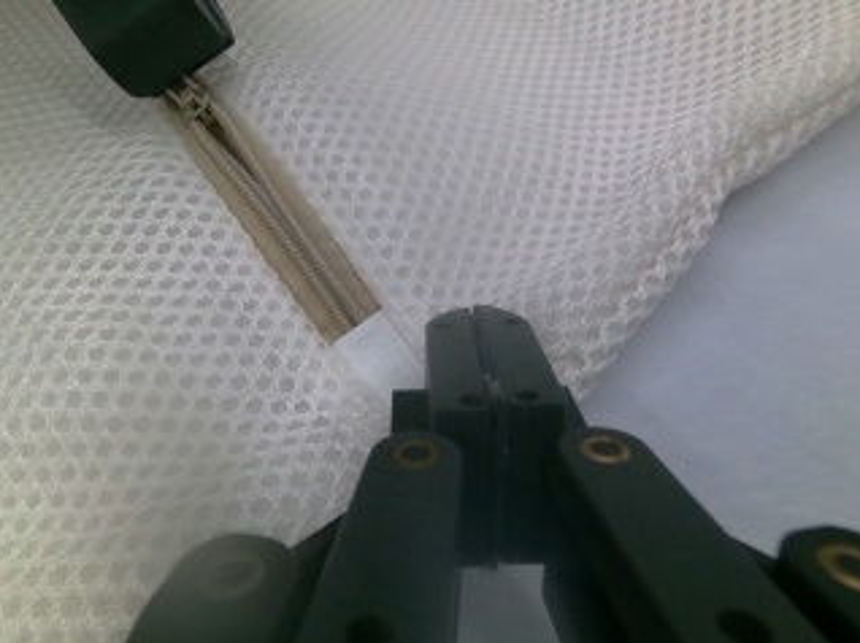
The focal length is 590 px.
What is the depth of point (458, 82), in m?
0.150
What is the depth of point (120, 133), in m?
0.140
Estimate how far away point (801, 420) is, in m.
0.118
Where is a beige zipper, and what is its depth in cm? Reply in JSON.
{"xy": [293, 236], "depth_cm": 10.9}
